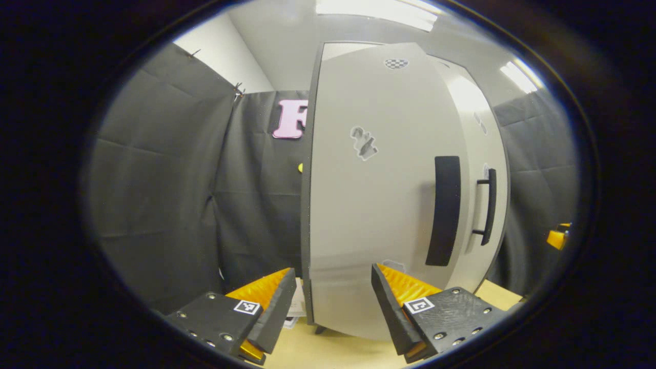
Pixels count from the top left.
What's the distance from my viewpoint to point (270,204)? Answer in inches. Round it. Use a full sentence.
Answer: The range from the camera to point (270,204) is 38 inches.
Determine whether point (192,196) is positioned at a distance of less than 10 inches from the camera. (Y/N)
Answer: N.
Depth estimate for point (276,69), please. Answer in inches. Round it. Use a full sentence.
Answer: Measured from the camera, point (276,69) is 87 inches away.
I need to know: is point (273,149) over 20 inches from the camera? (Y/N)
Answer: Y.
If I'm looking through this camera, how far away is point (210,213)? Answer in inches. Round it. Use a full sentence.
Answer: The photo places point (210,213) at a depth of 32 inches.
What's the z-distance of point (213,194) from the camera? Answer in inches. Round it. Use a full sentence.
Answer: Point (213,194) is at a depth of 35 inches.
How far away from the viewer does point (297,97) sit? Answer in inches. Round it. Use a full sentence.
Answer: From the viewpoint of this photo, point (297,97) is 45 inches away.
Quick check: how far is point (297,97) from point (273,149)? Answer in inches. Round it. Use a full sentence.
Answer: Point (273,149) lies at a distance from point (297,97) of about 22 inches.
